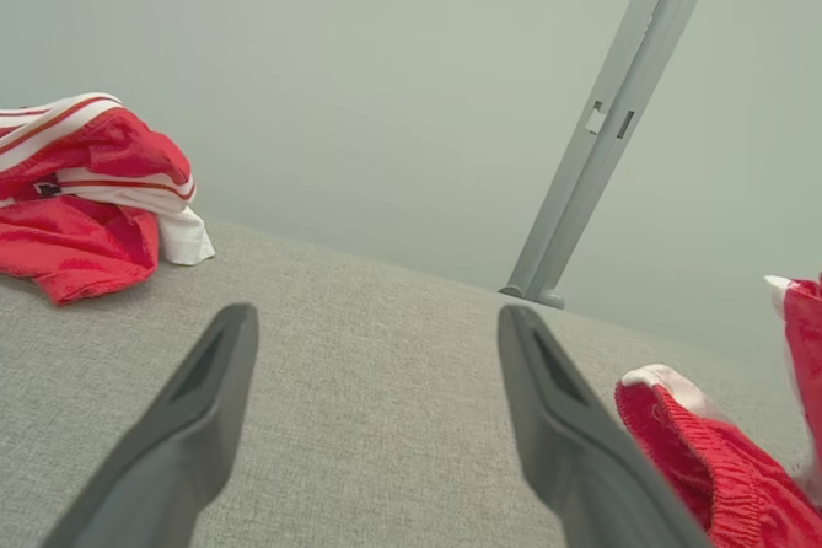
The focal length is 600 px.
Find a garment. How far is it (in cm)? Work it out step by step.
Pixel: (49, 186)
Edge pixels: (20, 276), (35, 108)
Size in pixels = sqrt((35 - 20)^2 + (276 - 108)^2) = 169 px
Real size ≈ 9.0 cm
Depth = focal length * real size / size in pixels = 600 * 9.0 / 169 = 32.0 cm
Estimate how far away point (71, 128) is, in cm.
31.7
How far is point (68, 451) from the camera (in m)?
0.242
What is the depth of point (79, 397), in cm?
26.6
